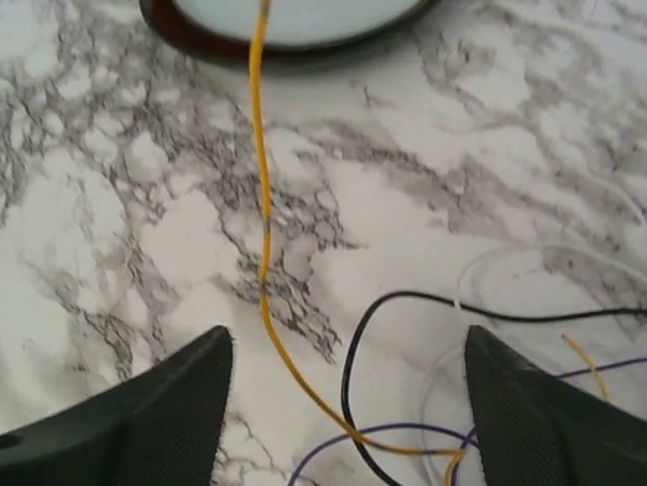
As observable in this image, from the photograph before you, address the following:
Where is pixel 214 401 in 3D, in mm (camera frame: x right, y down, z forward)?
(-25, 36, 131)

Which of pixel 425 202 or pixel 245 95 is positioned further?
pixel 245 95

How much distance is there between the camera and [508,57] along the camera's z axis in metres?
0.317

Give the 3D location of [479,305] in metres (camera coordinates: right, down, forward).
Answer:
(0.066, 0.026, 0.238)

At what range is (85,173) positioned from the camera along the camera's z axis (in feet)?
1.073

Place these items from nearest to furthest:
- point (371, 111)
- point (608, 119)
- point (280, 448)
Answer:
1. point (280, 448)
2. point (608, 119)
3. point (371, 111)

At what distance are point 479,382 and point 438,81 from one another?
0.221 metres

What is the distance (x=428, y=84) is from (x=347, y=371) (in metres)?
0.169

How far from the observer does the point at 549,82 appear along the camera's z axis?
0.301 m

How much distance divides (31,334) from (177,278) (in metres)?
0.072

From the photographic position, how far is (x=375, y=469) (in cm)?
20.9

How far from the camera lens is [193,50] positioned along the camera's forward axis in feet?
1.068

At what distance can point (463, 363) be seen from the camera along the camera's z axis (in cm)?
22.5

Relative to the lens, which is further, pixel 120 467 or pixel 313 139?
pixel 313 139

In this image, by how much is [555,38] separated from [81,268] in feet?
0.921

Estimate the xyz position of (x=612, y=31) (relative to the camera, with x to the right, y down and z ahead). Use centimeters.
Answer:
(16.0, -11.7, 31.4)

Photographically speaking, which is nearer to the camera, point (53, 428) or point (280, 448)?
point (53, 428)

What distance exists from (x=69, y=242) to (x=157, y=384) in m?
0.221

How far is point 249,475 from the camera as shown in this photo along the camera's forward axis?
21.7cm

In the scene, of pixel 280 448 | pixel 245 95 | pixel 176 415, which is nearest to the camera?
pixel 176 415

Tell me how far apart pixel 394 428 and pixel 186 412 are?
0.411 feet

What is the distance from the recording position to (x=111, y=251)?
292 millimetres

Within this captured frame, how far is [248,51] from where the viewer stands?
317 millimetres
